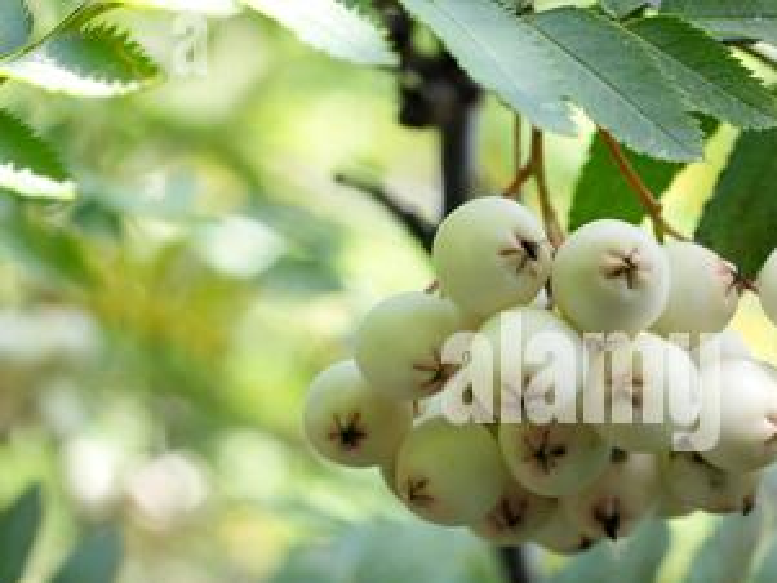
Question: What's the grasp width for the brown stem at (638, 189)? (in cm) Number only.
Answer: 0.1

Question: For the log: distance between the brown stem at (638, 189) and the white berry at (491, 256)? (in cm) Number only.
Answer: 2.0

